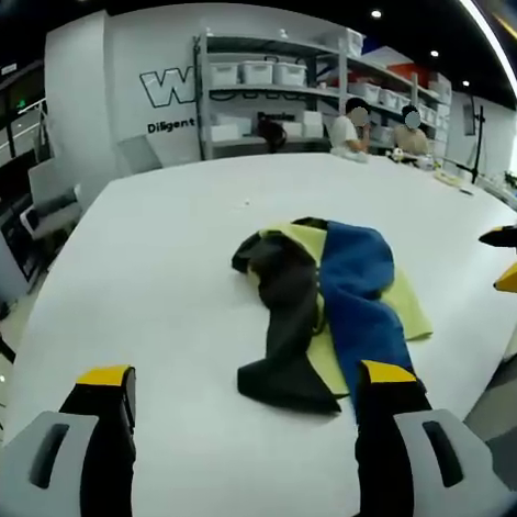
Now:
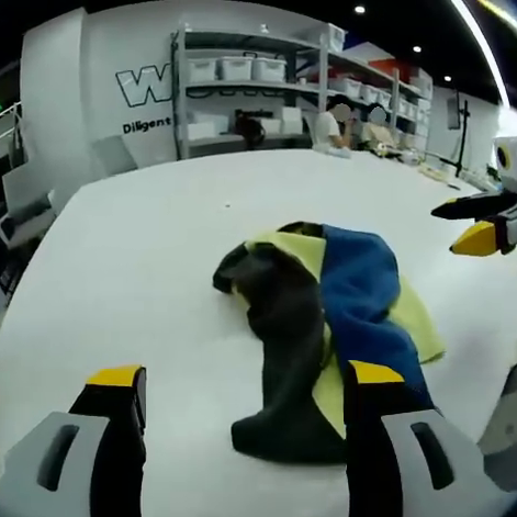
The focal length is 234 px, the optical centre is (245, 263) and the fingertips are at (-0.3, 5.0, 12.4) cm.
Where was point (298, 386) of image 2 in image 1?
[293, 341]
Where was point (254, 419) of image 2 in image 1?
[256, 367]
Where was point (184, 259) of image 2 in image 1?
[207, 246]
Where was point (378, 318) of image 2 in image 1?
[368, 297]
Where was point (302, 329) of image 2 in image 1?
[300, 298]
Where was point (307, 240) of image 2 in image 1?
[312, 231]
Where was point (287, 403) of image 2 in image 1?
[284, 356]
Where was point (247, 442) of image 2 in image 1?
[249, 386]
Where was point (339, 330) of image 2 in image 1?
[332, 303]
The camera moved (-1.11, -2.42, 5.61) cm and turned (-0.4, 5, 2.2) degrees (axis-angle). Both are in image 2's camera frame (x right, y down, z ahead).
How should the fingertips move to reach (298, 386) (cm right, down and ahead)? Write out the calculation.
Same point in image 1: (293, 341)
Lens distortion: too large to triangulate
Depth ≈ 15.9 cm
Right of the camera ≈ 4.1 cm
Down from the camera ≈ 9.5 cm
Offset = (right, down, depth) − fingertips = (4.1, 9.5, 15.9) − (-0.3, 5.0, 12.4) = (4.4, 4.5, 3.5) cm
If I closed now, would that point be between the fingertips? no
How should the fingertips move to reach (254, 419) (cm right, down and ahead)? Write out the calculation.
Same point in image 1: (256, 367)
Lens distortion: too large to triangulate
Depth ≈ 14.6 cm
Right of the camera ≈ 0.7 cm
Down from the camera ≈ 11.7 cm
Offset = (right, down, depth) − fingertips = (0.7, 11.7, 14.6) − (-0.3, 5.0, 12.4) = (1.0, 6.7, 2.2) cm
If I closed now, would that point be between the fingertips? no
